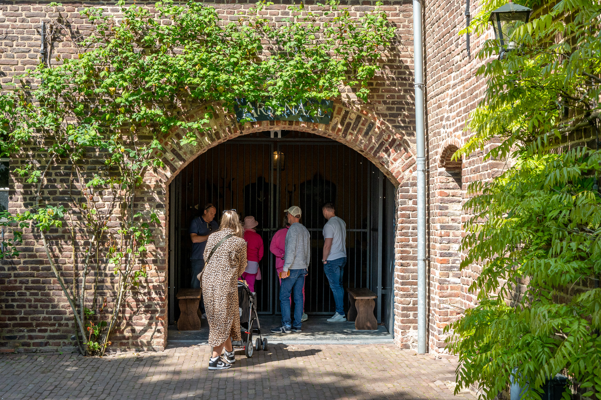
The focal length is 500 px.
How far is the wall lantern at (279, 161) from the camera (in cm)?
891.4
